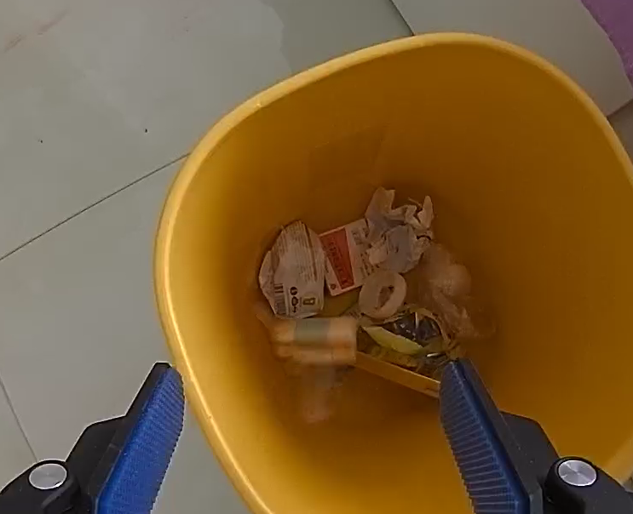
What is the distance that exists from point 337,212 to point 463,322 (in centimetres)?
12.9

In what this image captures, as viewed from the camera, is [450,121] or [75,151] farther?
[75,151]

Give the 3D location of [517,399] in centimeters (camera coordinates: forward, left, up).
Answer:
(31.0, -12.9, -9.2)

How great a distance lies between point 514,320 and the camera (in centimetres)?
36.4

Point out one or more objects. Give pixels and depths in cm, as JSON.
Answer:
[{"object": "yellow trash bin", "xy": [586, 223], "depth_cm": 24.5}]

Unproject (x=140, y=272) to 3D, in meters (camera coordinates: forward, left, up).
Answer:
(0.577, 0.201, -0.019)

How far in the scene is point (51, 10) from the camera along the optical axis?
61.2 centimetres

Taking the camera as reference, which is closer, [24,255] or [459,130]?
[459,130]

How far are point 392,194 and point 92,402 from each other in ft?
1.39

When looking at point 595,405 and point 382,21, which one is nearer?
point 595,405

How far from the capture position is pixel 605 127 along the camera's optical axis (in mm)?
204

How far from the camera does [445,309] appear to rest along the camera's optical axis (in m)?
0.39

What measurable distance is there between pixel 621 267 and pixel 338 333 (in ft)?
0.69

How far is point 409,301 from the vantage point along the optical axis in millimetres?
401

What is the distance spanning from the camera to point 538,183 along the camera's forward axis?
0.27 meters

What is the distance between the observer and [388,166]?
353 mm

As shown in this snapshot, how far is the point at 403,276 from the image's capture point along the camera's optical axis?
1.340 ft

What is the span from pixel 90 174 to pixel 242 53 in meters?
0.24
